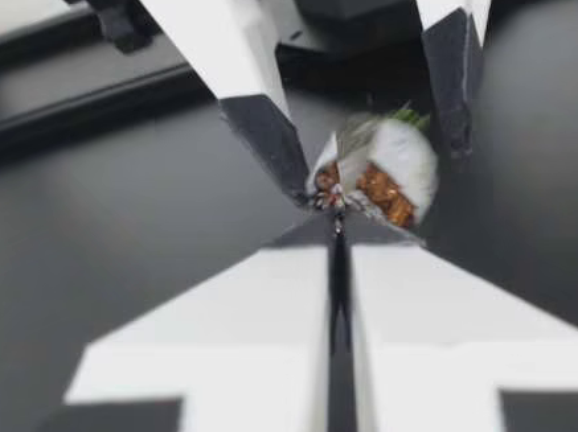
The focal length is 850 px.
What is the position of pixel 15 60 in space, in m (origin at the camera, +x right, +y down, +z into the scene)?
(-0.261, -0.150, 0.824)

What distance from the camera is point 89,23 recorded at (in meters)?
0.806

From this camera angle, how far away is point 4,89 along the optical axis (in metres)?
0.781

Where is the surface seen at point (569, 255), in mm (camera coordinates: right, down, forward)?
(136, 19, 402)

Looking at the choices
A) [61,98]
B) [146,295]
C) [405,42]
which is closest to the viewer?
[146,295]

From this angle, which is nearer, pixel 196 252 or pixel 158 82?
pixel 196 252

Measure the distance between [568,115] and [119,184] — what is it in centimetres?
30.5

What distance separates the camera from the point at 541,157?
0.459 m

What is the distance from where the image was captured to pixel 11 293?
55.0cm

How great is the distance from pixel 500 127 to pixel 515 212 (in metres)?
0.074

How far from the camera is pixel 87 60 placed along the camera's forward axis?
0.766 m

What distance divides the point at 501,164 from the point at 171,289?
0.663 ft

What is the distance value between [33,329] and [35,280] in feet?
0.150

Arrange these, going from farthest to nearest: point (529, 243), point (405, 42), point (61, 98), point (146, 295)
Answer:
point (61, 98)
point (405, 42)
point (146, 295)
point (529, 243)

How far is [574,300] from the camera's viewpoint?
38.2 centimetres

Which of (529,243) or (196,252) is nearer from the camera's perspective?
(529,243)

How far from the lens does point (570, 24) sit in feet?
1.775

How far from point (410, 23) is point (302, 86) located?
89 mm

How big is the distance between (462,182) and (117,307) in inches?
8.35

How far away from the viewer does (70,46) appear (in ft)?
2.625

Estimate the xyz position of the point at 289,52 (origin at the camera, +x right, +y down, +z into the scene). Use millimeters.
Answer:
(0, -121, 622)

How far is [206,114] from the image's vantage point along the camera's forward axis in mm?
624

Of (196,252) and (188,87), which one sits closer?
(196,252)
